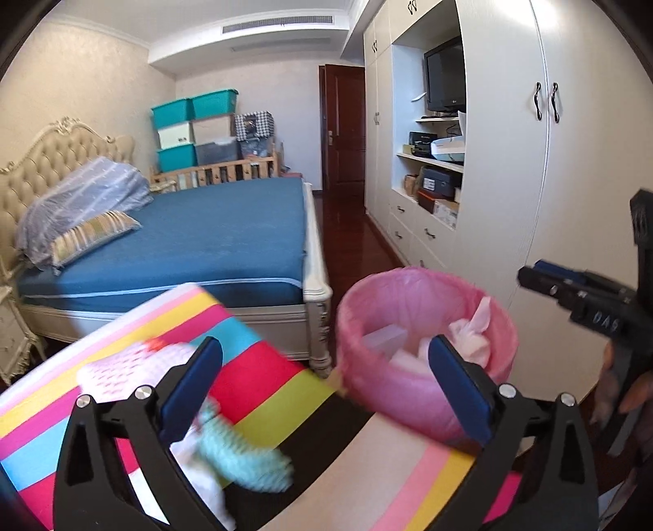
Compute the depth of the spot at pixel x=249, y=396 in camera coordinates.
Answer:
roughly 21.7 centimeters
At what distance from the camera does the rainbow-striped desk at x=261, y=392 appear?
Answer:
roughly 22.2 centimeters
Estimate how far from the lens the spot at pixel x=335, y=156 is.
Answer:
roughly 345.9 centimeters
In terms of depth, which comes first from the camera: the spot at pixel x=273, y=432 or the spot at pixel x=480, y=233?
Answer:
the spot at pixel x=273, y=432
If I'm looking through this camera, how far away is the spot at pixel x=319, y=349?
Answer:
roughly 85.7 centimeters
